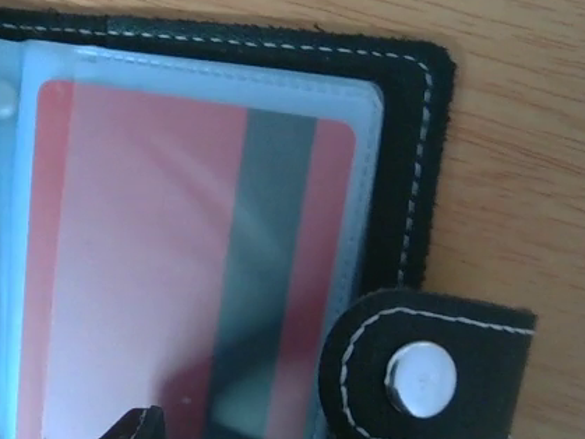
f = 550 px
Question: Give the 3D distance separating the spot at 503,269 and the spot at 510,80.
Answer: 3.1cm

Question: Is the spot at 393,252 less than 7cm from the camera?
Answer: No

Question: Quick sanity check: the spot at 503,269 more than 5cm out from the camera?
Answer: Yes

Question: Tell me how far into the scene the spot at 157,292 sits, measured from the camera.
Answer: 9.2cm

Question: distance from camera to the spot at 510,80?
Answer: 9.0cm

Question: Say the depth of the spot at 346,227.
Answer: 8.8cm

